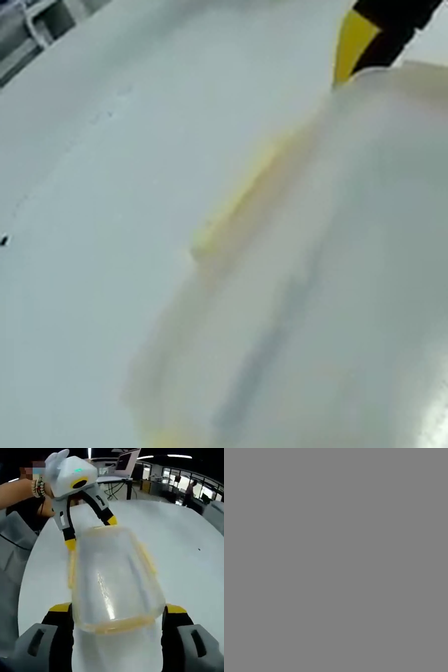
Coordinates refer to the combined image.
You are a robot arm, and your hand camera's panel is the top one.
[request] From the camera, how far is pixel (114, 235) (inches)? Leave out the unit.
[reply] 11.2
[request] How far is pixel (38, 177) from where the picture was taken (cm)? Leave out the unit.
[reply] 40.2
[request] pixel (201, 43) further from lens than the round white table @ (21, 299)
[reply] Yes
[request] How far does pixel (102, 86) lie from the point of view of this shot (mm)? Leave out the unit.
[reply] 501
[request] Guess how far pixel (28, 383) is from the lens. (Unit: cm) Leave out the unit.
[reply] 23.4
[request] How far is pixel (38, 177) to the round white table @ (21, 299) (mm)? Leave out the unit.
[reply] 155
